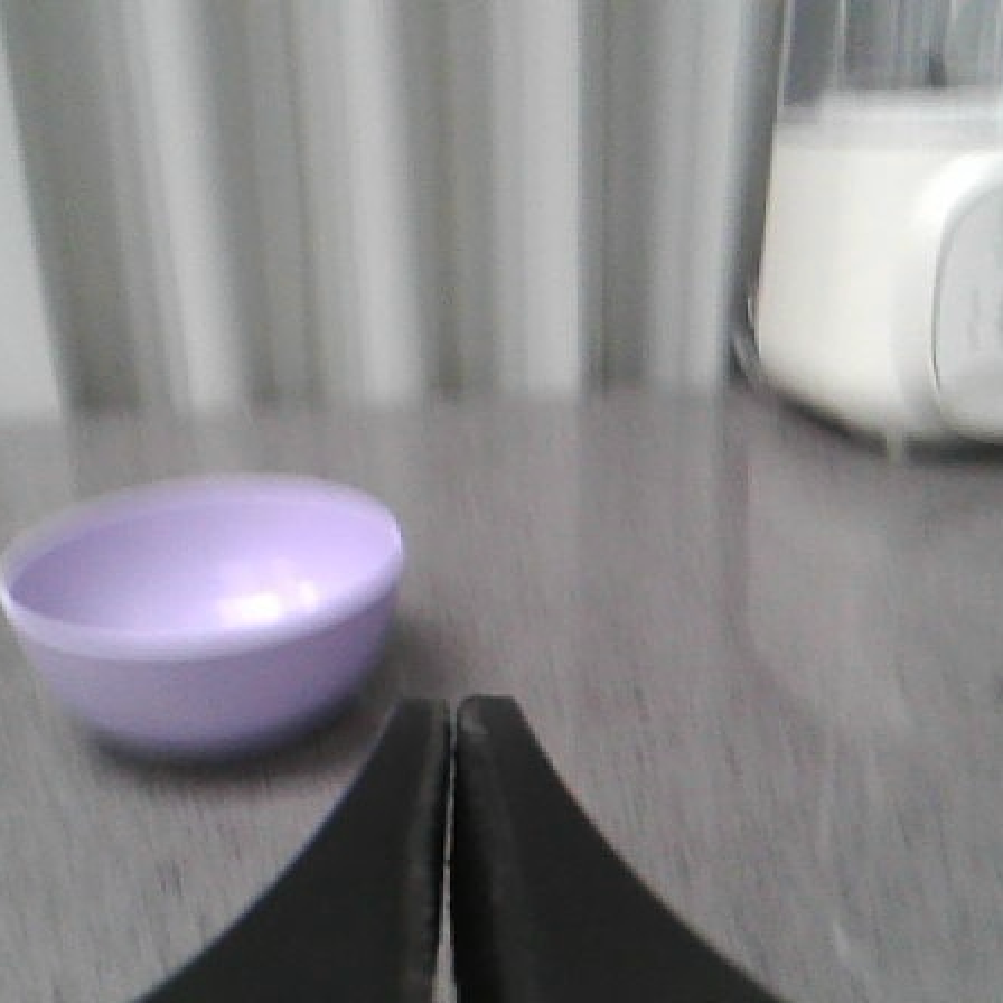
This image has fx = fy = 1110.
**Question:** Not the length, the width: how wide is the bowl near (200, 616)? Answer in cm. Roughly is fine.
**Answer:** 12 cm

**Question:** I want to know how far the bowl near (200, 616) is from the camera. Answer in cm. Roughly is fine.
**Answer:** 43 cm

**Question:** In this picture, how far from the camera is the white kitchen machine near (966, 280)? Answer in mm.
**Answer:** 573 mm

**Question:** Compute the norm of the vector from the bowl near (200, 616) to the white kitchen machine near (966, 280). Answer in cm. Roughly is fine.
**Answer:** 42 cm

